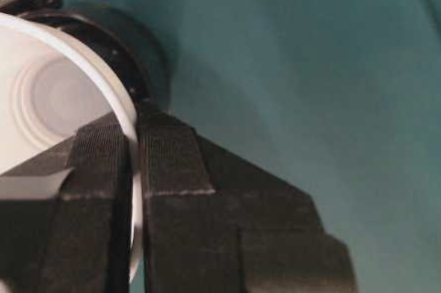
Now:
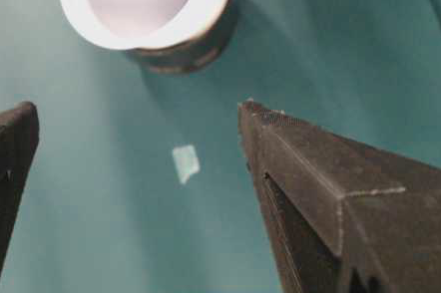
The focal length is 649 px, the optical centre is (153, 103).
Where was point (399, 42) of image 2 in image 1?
[392, 93]
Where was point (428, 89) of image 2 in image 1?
[428, 144]
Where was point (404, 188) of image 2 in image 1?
on the gripper
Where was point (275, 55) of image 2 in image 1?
[246, 122]
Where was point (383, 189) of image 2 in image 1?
on the gripper
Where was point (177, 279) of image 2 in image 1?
out of view
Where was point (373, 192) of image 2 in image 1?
on the gripper
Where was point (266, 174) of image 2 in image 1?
on the gripper
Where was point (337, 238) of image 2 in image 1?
on the gripper
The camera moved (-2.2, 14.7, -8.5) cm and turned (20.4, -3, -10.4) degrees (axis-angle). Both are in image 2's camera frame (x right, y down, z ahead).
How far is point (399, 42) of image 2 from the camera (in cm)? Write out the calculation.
Match in image 1: (392, 93)
Lens distortion: small
Corrected for the turn = (392, 93) rotated by (-20.4, 3, 10.4) degrees = (426, 387)
Parallax in y = 387 - 42 = 345 px
Pixels from centre = 387 - 103 = 284 px
Depth = (focal length · move down - pixels from centre · move ahead) / parallax = (649 · 14.7 - 284 · (-8.5)) / 345 = (9540.3 - (-2414)) / 345 = 11954.3 / 345 = 34.7 cm
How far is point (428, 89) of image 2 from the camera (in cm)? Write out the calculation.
Match in image 1: (428, 144)
Lens distortion: small
Corrected for the turn = (428, 144) rotated by (-20.4, 3, 10.4) degrees = (466, 457)
Parallax in y = 457 - 89 = 368 px
Pixels from centre = 457 - 103 = 354 px
Depth = (focal length · move down - pixels from centre · move ahead) / parallax = (649 · 14.7 - 354 · (-8.5)) / 368 = (9540.3 - (-3009)) / 368 = 12549.3 / 368 = 34.1 cm
